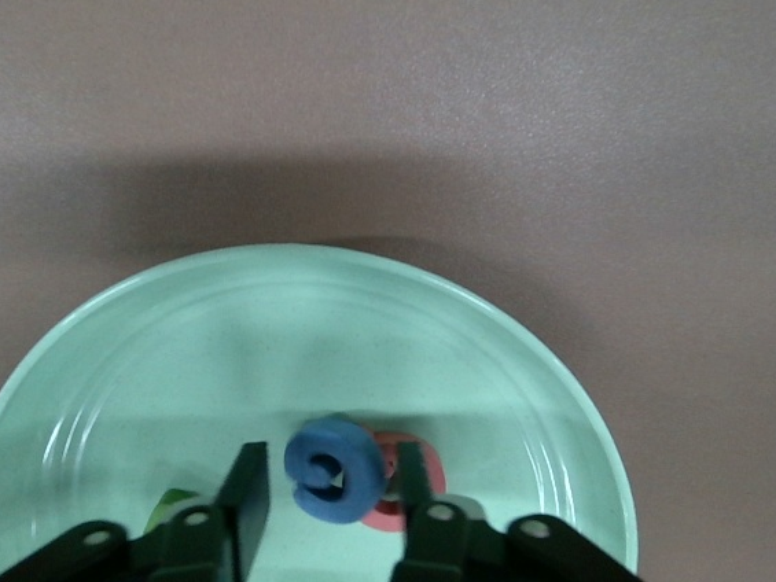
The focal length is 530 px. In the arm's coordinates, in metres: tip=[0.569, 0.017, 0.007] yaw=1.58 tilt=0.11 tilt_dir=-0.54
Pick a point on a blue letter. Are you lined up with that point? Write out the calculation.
Blue letter: pixel (331, 470)
Going straight down, the gripper lands at: (330, 470)
Gap right in the picture ≈ 0.001 m
Gap up in the picture ≈ 0.006 m
Picture right, in the arm's axes = (cos(yaw), sin(yaw)) = (cos(1.58), sin(1.58)) = (-0.009, 1.000)
Picture up, in the arm's axes = (-sin(yaw), cos(yaw)) = (-1.000, -0.009)
Move = gap right × picture right + gap up × picture up = 0.001 × (-0.009, 1.000) + 0.006 × (-1.000, -0.009) = (-0.006, 0.001) m
New position = tip + move = (0.569, 0.017) + (-0.006, 0.001) = (0.563, 0.018) m
Length of the move = √((-0.006)² + 0.001²) = 0.006 m
Lined up (within 0.02 m)? 0.006 < 0.02, so yes
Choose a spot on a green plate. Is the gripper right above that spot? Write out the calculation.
Green plate: pixel (129, 342)
Going straight down, the gripper lands at: (330, 470)
Gap right in the picture ≈ -0.060 m
Gap up in the picture ≈ 0.041 m
Picture right, in the arm's axes = (cos(yaw), sin(yaw)) = (cos(1.58), sin(1.58)) = (-0.009, 1.000)
Picture up, in the arm's axes = (-sin(yaw), cos(yaw)) = (-1.000, -0.009)
Move = gap right × picture right + gap up × picture up = -0.060 × (-0.009, 1.000) + 0.041 × (-1.000, -0.009) = (-0.040, -0.060) m
New position = tip + move = (0.569, 0.017) + (-0.040, -0.060) = (0.529, -0.043) m
Length of the move = √((-0.040)² + (-0.060)²) = 0.072 m
Lined up (within 0.02 m)? 0.072 ≥ 0.02, so no
